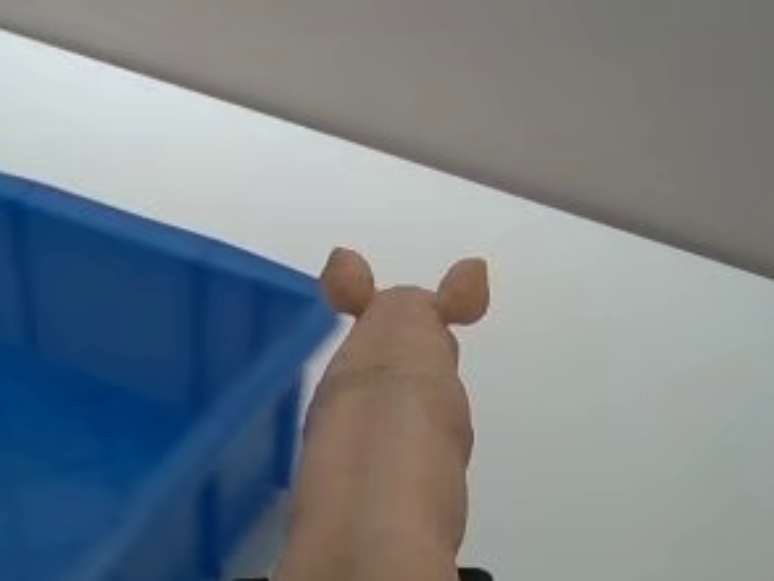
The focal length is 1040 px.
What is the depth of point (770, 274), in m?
0.506
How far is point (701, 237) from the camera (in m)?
0.513
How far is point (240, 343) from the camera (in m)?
0.351
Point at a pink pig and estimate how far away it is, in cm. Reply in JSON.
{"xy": [375, 477], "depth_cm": 16.2}
